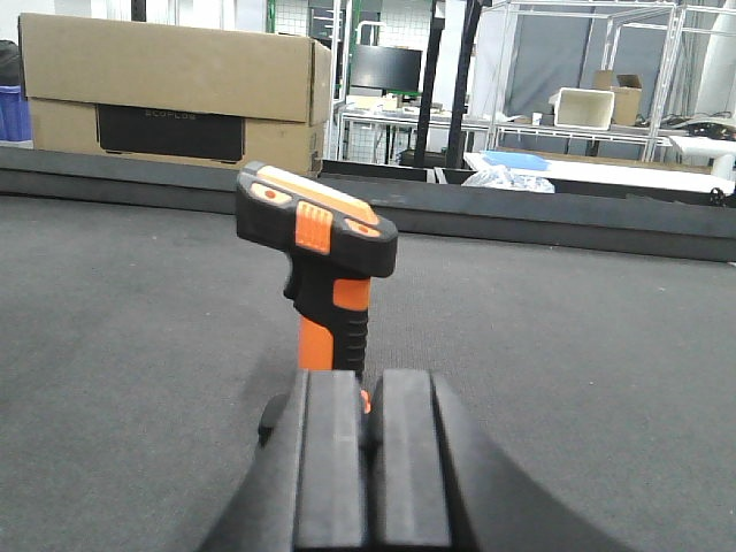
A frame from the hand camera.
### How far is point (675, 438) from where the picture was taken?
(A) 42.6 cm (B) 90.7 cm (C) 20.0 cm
A

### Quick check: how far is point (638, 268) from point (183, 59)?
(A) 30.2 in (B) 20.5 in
A

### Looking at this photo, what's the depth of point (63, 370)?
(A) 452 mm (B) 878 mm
A

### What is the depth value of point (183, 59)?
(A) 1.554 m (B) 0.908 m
B

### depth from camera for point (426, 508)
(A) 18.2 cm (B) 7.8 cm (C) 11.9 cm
B

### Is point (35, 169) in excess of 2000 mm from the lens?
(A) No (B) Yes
A

